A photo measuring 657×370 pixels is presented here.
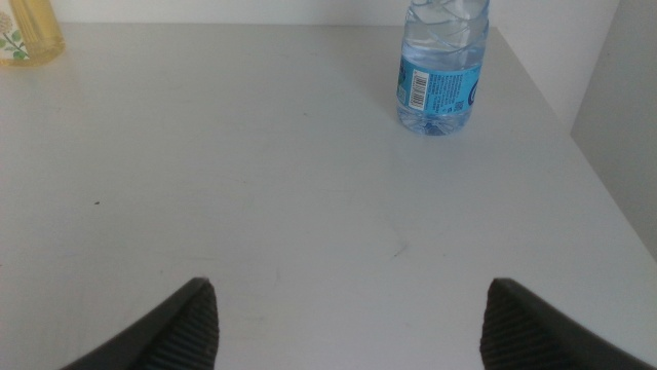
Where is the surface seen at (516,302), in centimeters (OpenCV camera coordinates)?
(4.0, 2.5, 10.0)

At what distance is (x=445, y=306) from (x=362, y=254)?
0.059 m

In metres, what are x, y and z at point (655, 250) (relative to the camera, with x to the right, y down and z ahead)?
(0.347, 0.070, 0.494)

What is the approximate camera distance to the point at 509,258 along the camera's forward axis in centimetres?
29.2

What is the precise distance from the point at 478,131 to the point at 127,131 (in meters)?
0.304

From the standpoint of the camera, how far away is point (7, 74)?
479 millimetres

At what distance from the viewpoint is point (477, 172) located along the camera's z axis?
1.187ft

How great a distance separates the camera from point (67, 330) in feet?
0.822

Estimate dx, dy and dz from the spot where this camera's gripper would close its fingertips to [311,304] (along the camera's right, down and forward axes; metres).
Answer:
(-0.016, 0.037, 0.146)

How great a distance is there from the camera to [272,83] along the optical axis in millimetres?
470

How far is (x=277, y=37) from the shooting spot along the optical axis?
0.561m

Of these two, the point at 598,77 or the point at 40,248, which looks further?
the point at 598,77

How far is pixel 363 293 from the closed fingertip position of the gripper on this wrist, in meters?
0.156

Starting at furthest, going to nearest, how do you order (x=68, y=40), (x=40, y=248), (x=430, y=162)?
(x=68, y=40) > (x=430, y=162) > (x=40, y=248)

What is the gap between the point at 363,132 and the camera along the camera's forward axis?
15.91 inches

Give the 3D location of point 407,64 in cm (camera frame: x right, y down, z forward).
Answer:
(6.3, -9.5, 37.0)

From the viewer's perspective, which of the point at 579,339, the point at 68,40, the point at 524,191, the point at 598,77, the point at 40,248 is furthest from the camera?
the point at 598,77

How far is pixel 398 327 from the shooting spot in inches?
9.98

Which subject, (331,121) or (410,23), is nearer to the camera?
(410,23)

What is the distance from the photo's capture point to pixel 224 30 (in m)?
0.576

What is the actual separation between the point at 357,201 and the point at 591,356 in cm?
25.6

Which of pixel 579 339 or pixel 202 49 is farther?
pixel 202 49

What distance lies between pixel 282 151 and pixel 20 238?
191 mm

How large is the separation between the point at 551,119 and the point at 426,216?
7.30 inches

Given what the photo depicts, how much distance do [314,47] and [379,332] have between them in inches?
14.86

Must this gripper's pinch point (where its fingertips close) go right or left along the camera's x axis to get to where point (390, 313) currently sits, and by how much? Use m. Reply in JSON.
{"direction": "right", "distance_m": 0.028}

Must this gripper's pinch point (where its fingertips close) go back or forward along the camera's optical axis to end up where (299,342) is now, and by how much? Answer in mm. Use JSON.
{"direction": "forward", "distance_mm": 127}
